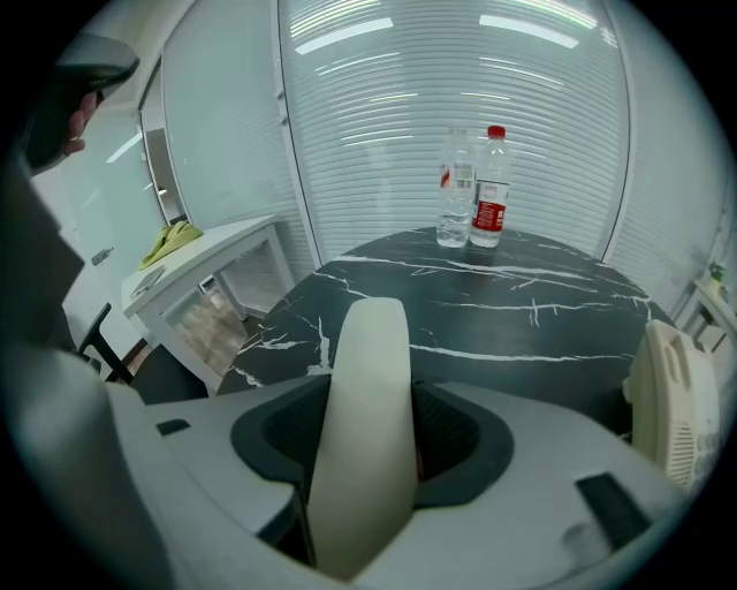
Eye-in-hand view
**Where along the depth axis is the spot at column 495, row 228, counting from the camera, in cm? No need to be exact. Answer in JSON.**
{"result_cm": 28}

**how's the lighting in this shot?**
bright indoor light, with dark corners around the fisheye view

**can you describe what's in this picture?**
a fisheye view over a gripper shows a dark veined table with two clear plastic bottles on it, a cream phone to the right, and glass panels with white blinds behind.

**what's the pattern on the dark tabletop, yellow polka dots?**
no, white marble-like veins

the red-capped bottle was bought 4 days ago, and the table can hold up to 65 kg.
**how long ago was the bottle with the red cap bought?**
it was bought 4 days ago.

**In terms of depth, which comes first from the camera: the point at column 365, row 403 or the round black marble table at column 485, row 288? Answer in JSON.**
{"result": "point at column 365, row 403"}

**How far apart, point to point, are the point at column 365, row 403 and the round black marble table at column 485, row 288, in cm? No need to be exact. Answer in JSON.**
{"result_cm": 20}

**What's the range from the camera to the spot at column 274, row 358, in cm? No need to be exact. Answer in JSON.**
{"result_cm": 15}

